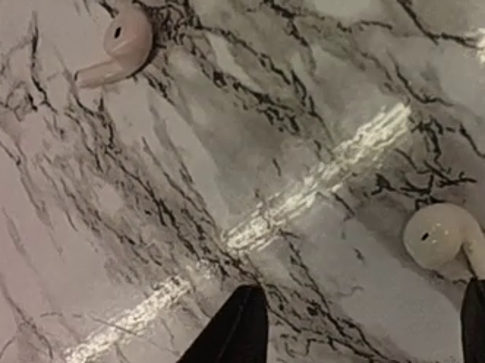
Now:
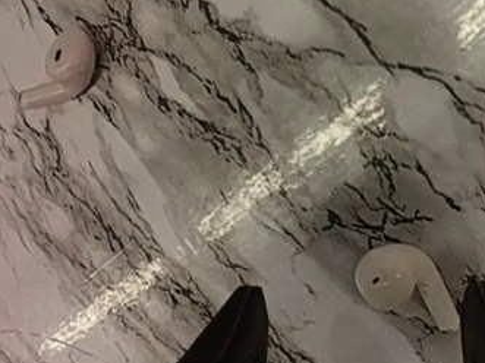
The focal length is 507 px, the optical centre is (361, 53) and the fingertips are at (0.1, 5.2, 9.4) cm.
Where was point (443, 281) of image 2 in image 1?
out of view
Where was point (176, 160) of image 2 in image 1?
[230, 131]
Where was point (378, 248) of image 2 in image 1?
[425, 209]
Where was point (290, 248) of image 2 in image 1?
[340, 213]
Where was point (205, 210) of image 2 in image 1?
[258, 179]
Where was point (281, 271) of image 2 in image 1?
[331, 236]
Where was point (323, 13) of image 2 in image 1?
out of view
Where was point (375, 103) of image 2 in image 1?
[421, 71]
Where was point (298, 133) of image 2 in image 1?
[349, 102]
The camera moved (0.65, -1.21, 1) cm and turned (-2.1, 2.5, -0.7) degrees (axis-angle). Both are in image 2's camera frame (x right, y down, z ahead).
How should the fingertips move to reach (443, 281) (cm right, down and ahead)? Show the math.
Match in image 1: out of view, so can't triangulate
Depth ≈ 11.9 cm
Right of the camera ≈ 2.1 cm
Down from the camera ≈ 5.8 cm
From the fingertips = (right, down, depth) - fingertips = (2.1, 5.8, 11.9) - (0.1, 5.2, 9.4) = (2.0, 0.6, 2.5) cm
If I closed now, would that point be between the fingertips? no
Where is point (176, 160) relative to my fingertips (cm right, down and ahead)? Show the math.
Match in image 1: (230, 131)
Lens distortion: significant, but it mostly cancels in the depth
Without the rotation = (230, 131) rotated by (2.1, -2.5, 0.7) degrees = (206, 111)
Disparity in y = 111 - 160 = -49 px
Pixels from centre = 111 - 53 = 58 px
Depth = (focal length × move down - pixels from centre × move ahead) / disparity = (507 × (-1.21) - 58 × 1) / (-49) = (-613.47 - 58) / (-49) = -671.47 / (-49) = 13.7 cm
Right of the camera ≈ -5.3 cm
Down from the camera ≈ 3.1 cm
From the fingertips = (right, down, depth) - fingertips = (-5.3, 3.1, 13.7) - (0.1, 5.2, 9.4) = (-5.4, -2.1, 4.3) cm
If I closed now, would that point be between the fingertips? no
